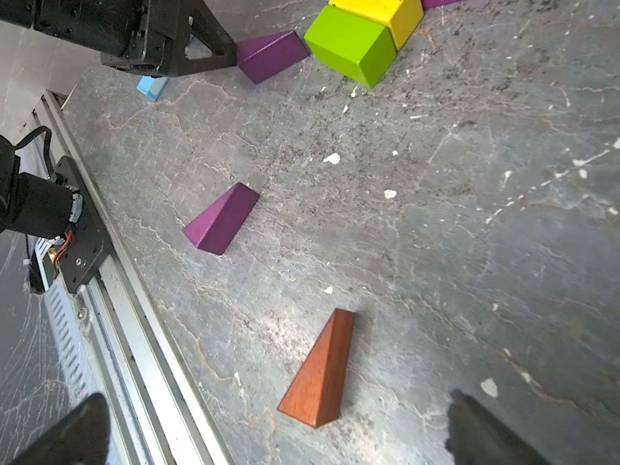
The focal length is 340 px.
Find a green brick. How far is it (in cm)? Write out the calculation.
Pixel: (348, 40)
Opposite edges: (313, 23), (390, 64)
Apparent span = √((390 − 313)² + (64 − 23)²) = 87 px
True span ≈ 6.5 cm
Distance = focal length × true span ÷ apparent span = 340 × 6.5 ÷ 87 = 25.4 cm
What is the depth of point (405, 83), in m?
0.242
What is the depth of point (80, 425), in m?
0.081
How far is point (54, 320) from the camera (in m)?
0.382
